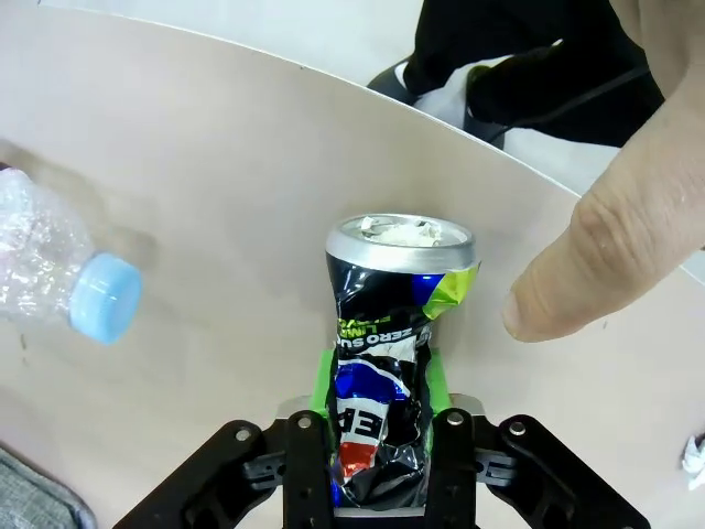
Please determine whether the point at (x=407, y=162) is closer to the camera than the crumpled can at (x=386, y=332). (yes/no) no
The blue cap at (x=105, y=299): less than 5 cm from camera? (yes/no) no
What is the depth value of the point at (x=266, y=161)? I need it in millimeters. 142 mm
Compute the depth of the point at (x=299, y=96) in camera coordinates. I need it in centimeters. 13.6 cm
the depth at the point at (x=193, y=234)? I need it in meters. 0.149 m
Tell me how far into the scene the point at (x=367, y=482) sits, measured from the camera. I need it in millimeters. 120 mm
